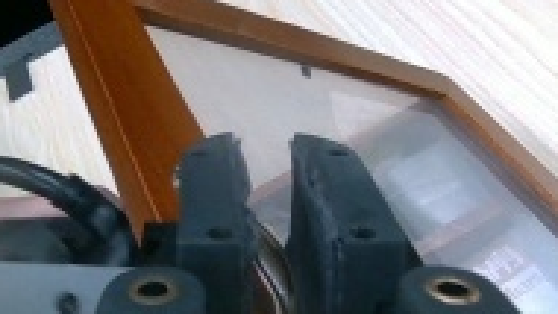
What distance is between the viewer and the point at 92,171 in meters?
0.410

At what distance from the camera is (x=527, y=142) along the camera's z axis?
343 mm

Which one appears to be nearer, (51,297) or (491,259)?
(51,297)

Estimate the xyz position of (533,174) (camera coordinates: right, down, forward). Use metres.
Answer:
(0.109, 0.007, 0.291)

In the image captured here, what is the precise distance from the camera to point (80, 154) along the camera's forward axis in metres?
0.424

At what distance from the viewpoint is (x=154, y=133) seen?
0.154 metres

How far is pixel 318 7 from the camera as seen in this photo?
1.496 ft

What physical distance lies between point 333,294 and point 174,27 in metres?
0.153

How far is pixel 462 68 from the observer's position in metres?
0.386

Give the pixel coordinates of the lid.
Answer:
[104, 68]

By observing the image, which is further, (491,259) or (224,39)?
(491,259)

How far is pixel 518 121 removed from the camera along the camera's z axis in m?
0.353

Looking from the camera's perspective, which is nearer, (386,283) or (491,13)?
(386,283)

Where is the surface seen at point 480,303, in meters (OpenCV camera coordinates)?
(0.021, 0.016, 0.071)

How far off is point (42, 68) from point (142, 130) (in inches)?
15.18

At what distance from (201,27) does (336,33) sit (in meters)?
0.226

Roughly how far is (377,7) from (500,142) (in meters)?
0.168

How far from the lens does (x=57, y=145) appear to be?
0.436 meters
